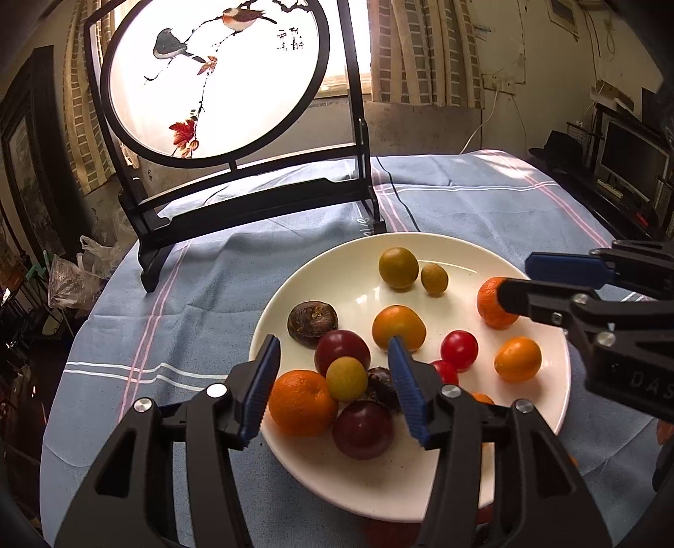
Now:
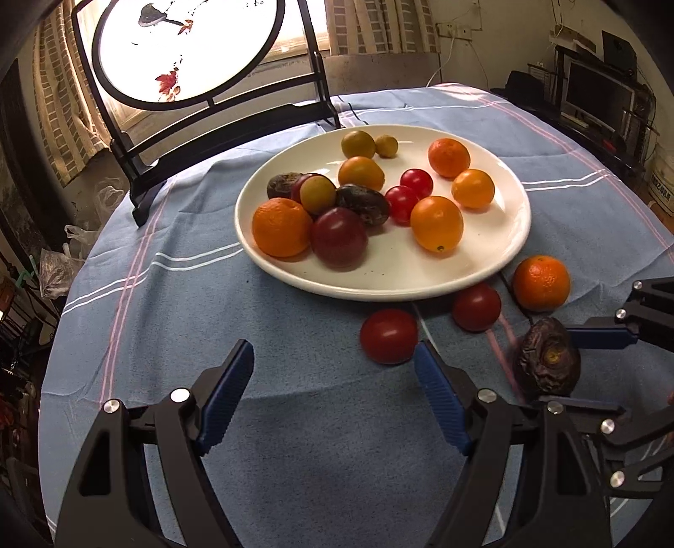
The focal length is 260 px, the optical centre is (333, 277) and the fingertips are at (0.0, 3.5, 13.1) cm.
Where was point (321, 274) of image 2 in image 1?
[338, 457]
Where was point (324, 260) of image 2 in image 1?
[344, 453]
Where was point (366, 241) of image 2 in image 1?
[392, 434]
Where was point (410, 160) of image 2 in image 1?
[456, 299]
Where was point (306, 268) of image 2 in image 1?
[323, 448]
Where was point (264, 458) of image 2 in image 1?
out of view
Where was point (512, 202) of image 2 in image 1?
[554, 375]
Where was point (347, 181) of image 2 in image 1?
[382, 345]
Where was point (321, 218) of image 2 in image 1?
[346, 415]
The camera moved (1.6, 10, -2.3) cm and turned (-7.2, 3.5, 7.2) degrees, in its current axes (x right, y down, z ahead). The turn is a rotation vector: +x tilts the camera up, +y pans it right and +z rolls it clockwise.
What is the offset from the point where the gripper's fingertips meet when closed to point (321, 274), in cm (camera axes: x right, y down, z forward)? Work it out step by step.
In image 1: (338, 457)
Lens distortion: too large to triangulate
Estimated depth ≈ 17.6 cm
Right of the camera = (x - centre x) * depth / focal length = (321 - 333) * 17.6 / 260 = -0.8 cm
Down from the camera = (y - centre y) * depth / focal length = (274 - 277) * 17.6 / 260 = -0.2 cm
Offset = (right, down, depth) - fingertips = (-0.8, -0.2, 17.6) - (0.0, 3.5, 13.1) = (-0.8, -3.7, 4.5) cm
Is that point where the fingertips would close? no
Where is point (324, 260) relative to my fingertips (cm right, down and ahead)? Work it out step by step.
In image 1: (344, 453)
Lens distortion: too large to triangulate
Estimated depth ≈ 16.9 cm
Right of the camera = (x - centre x) * depth / focal length = (324 - 333) * 16.9 / 260 = -0.6 cm
Down from the camera = (y - centre y) * depth / focal length = (260 - 277) * 16.9 / 260 = -1.1 cm
Offset = (right, down, depth) - fingertips = (-0.6, -1.1, 16.9) - (0.0, 3.5, 13.1) = (-0.6, -4.6, 3.8) cm
Is that point where the fingertips would close? no
